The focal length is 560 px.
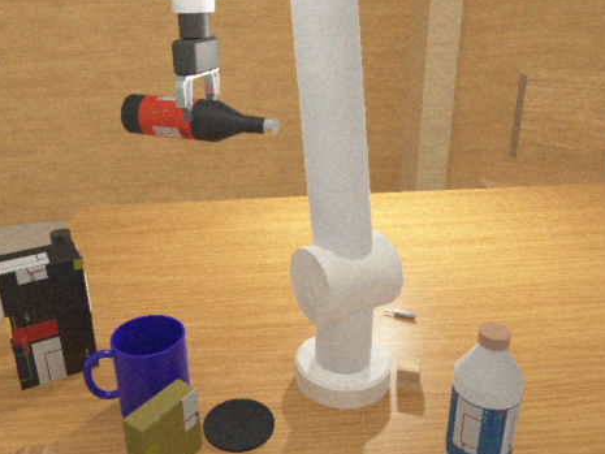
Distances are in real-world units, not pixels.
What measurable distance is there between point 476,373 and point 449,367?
22.3 cm

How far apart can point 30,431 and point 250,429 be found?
0.865 ft

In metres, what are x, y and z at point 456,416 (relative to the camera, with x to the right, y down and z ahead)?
(0.157, 0.195, 0.594)

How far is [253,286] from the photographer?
981 mm

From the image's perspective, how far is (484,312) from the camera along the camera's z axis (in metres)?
0.909

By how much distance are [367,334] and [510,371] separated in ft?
0.607

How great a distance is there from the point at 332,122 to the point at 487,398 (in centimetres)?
31.9

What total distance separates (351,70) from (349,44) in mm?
27

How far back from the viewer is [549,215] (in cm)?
127.8

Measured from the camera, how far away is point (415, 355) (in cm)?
80.5

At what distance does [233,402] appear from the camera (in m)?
0.705

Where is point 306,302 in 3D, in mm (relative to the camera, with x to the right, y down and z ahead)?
(4, 91, 687)

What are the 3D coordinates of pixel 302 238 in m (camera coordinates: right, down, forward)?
(-0.001, 0.024, 1.165)

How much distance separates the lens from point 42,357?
0.723 m

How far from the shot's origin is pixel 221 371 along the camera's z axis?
768 mm

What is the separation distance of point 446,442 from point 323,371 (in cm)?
16.6

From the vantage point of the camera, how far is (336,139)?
2.023 feet

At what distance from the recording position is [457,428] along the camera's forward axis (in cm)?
59.6
